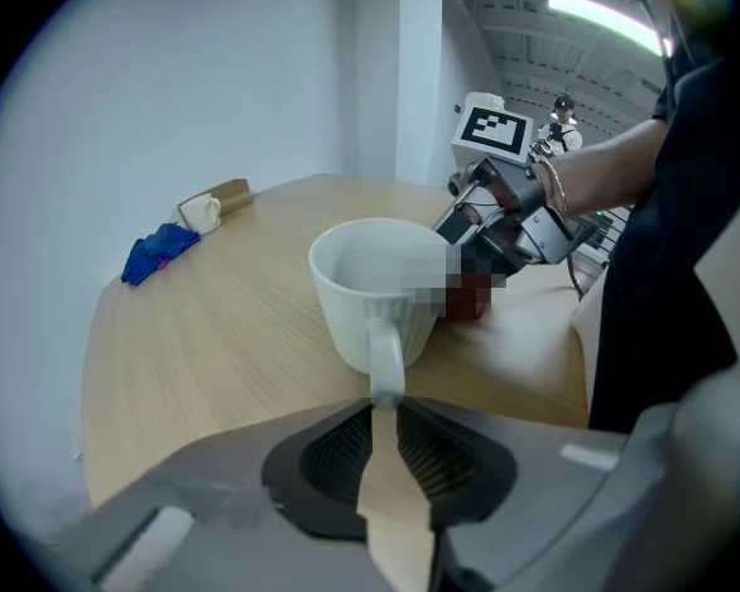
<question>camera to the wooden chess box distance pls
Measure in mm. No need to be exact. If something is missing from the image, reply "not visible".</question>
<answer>not visible</answer>
<question>Find the brown box. Give the pixel, then the depth in mm. If something is missing from the image, reply "not visible".</question>
<answer>(232, 196), 489 mm</answer>
<question>What depth would a depth sensor at the camera report for the spot at (291, 467) in mm? No need to be exact.</question>
<answer>43</answer>
